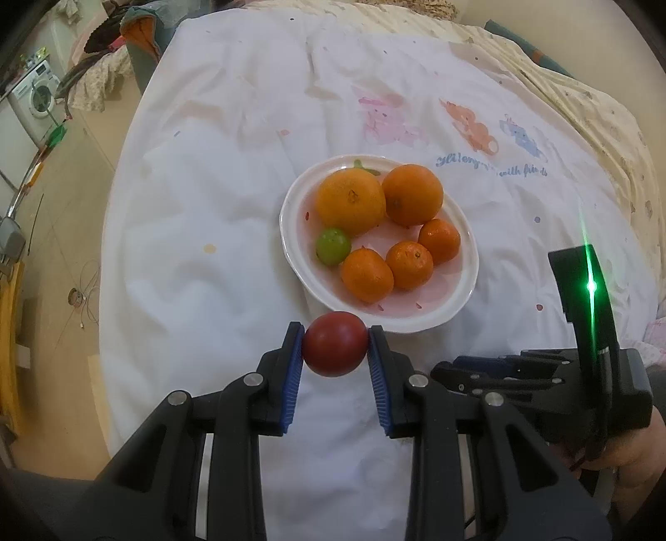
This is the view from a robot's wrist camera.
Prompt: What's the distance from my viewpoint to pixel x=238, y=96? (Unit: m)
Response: 0.287 m

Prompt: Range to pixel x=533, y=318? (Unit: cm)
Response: 22.3 cm

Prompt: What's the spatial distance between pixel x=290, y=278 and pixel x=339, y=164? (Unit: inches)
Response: 5.3 in

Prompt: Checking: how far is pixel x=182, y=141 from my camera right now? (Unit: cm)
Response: 23.9 cm

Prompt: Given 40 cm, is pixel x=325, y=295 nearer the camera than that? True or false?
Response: True

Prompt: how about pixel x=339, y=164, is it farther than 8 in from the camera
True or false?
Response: True

